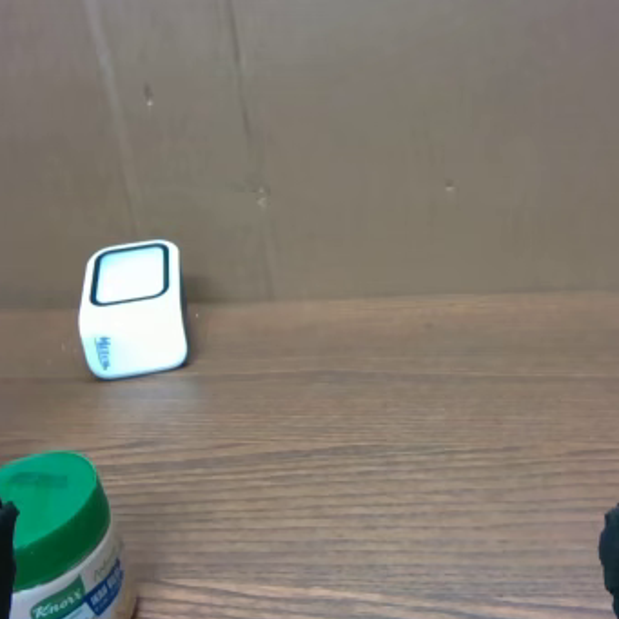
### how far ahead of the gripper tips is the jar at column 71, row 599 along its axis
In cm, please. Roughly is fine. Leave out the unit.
11

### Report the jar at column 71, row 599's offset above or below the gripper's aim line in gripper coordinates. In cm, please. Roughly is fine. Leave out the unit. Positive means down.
15

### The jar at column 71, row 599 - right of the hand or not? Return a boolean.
false

